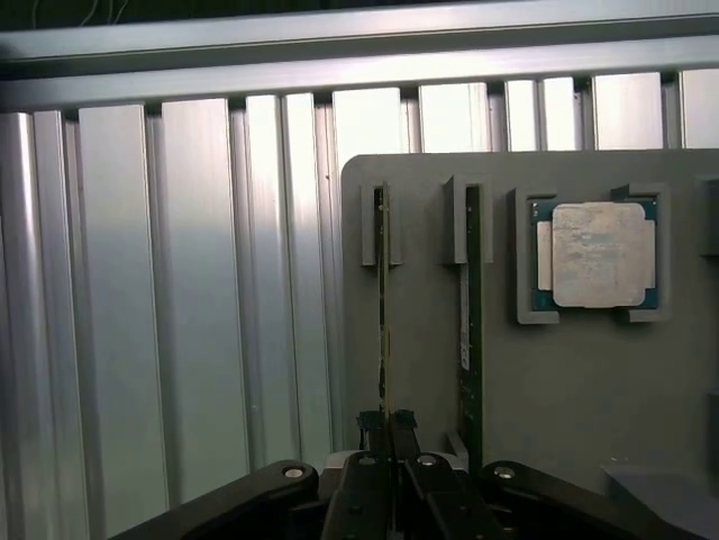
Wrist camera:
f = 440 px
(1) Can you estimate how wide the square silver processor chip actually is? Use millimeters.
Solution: 41
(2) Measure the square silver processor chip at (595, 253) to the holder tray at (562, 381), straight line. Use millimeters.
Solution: 59
